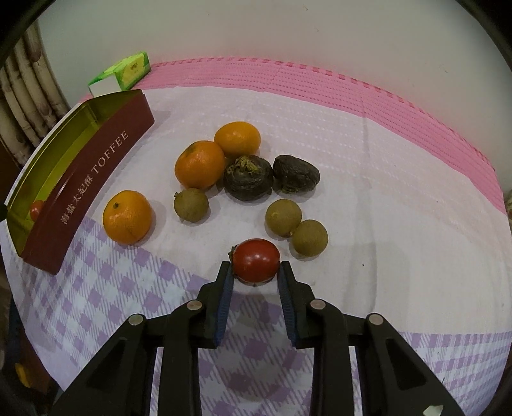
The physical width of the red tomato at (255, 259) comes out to 3 centimetres.
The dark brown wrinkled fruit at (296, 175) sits 13 centimetres from the camera.
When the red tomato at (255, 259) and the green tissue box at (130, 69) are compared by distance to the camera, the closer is the red tomato.
